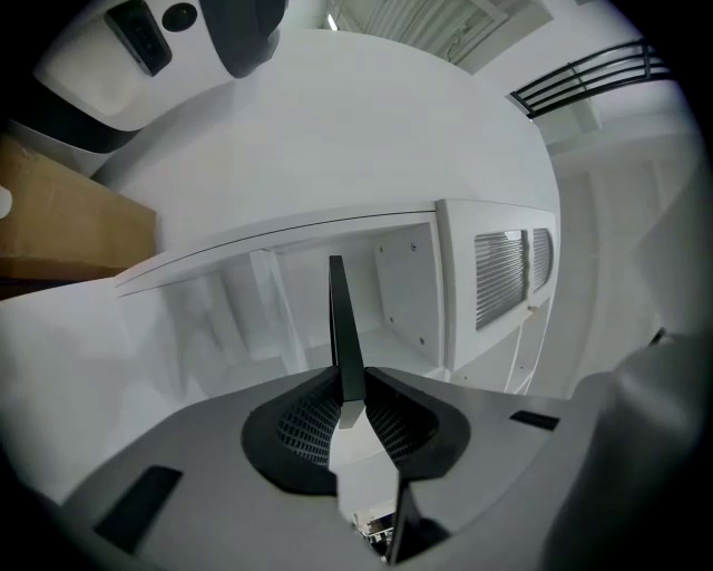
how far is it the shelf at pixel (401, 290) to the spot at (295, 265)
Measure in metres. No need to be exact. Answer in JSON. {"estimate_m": 0.26}
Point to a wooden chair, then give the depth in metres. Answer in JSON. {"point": null, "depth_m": null}
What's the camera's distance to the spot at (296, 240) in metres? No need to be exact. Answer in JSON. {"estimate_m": 0.18}
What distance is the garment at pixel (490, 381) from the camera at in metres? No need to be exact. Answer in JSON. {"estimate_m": null}
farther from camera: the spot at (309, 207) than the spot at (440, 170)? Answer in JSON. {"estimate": false}
